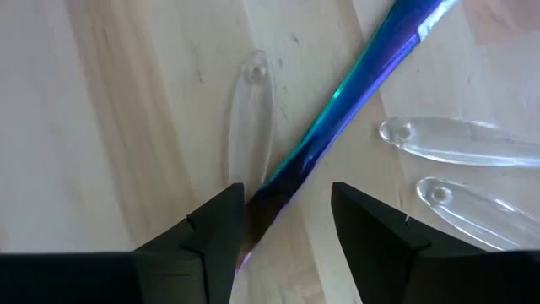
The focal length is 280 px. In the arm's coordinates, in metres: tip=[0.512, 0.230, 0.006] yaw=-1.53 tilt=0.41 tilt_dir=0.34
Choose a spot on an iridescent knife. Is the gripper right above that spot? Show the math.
Iridescent knife: at (415, 15)
Spot straight below the gripper: (296, 196)
Gap right in the image ≈ 0.049 m
Gap up in the image ≈ 0.074 m
Image right, in the arm's axes = (cos(yaw), sin(yaw)) = (cos(-1.53), sin(-1.53)) = (0.041, -0.999)
Image up, in the arm's axes = (-sin(yaw), cos(yaw)) = (0.999, 0.041)
Move = gap right × image right + gap up × image up = 0.049 × (0.041, -0.999) + 0.074 × (0.999, 0.041) = (0.076, -0.046) m
New position = tip + move = (0.512, 0.230) + (0.076, -0.046) = (0.588, 0.184) m
Distance to move = √(0.076² + (-0.046)²) = 0.089 m
Lined up (within 0.02 m)? 0.089 ≥ 0.02, so no
